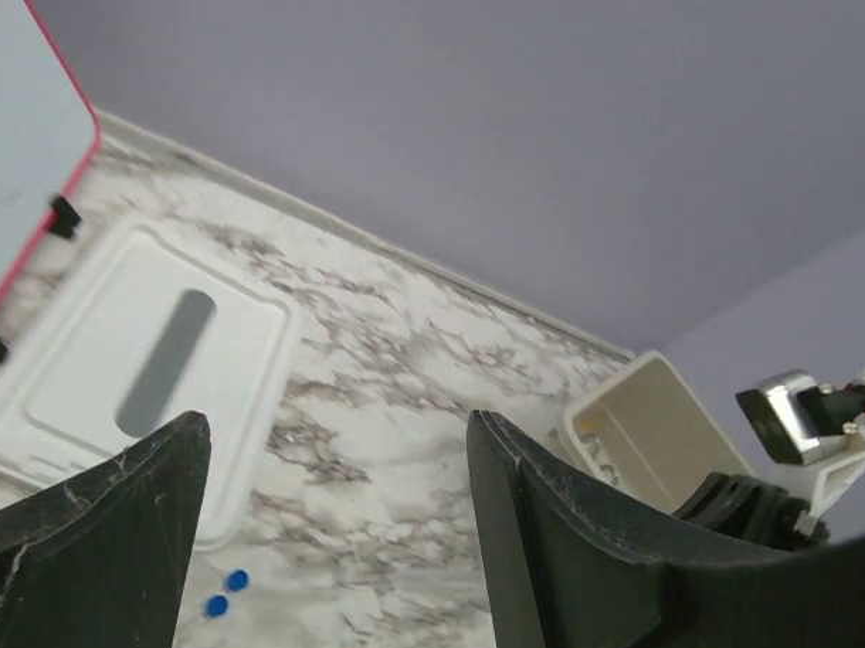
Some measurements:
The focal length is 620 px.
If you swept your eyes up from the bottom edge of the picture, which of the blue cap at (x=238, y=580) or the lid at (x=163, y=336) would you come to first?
The blue cap.
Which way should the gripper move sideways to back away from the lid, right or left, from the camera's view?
Right.
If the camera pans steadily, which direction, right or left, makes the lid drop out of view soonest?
Right.
